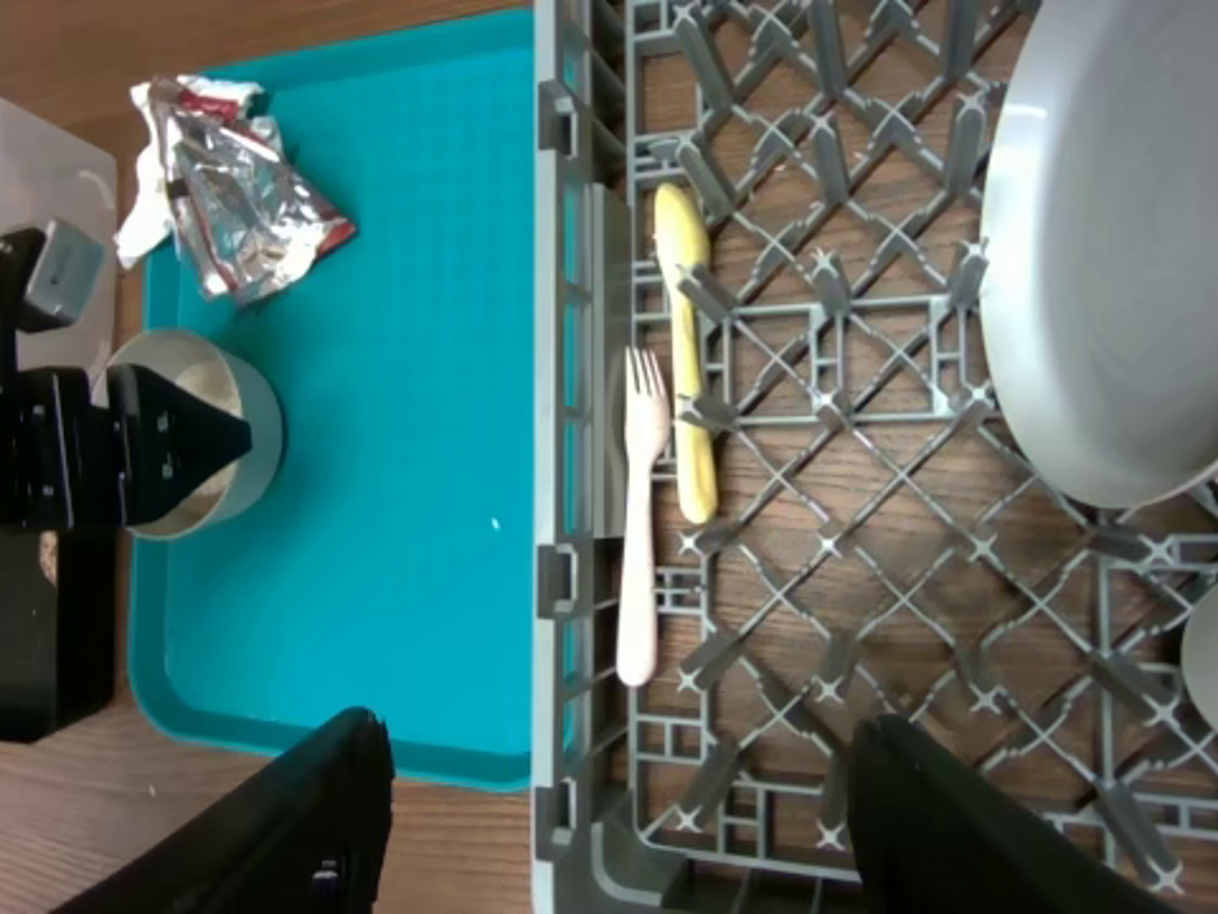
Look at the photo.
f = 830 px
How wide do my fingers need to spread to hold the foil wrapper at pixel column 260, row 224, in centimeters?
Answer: 7.5 cm
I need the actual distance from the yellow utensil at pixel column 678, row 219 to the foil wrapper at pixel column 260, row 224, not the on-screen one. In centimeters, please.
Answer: 25.1 cm
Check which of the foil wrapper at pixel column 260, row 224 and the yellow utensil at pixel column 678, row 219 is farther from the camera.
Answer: the foil wrapper
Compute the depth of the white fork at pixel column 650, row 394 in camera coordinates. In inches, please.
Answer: 15.1 in
